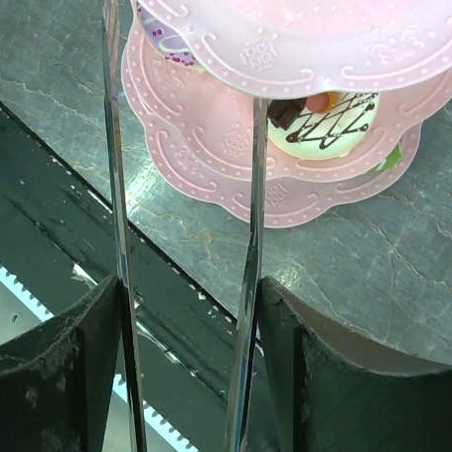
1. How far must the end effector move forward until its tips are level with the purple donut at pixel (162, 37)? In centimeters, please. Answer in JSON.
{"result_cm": 15}
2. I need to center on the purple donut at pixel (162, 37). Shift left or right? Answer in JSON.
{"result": "left"}
